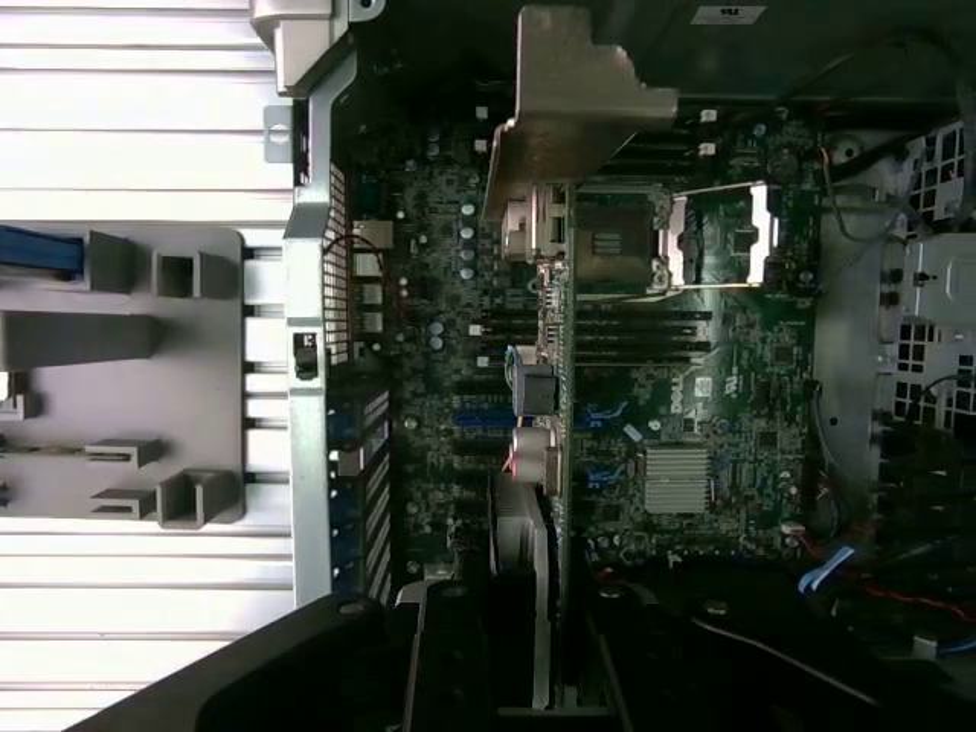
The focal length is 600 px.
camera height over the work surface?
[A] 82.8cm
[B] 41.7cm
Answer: B
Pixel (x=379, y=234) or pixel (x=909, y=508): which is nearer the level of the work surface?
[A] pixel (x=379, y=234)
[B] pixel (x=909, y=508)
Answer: A
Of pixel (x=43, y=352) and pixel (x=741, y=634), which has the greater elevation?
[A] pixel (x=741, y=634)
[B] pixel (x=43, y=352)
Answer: A
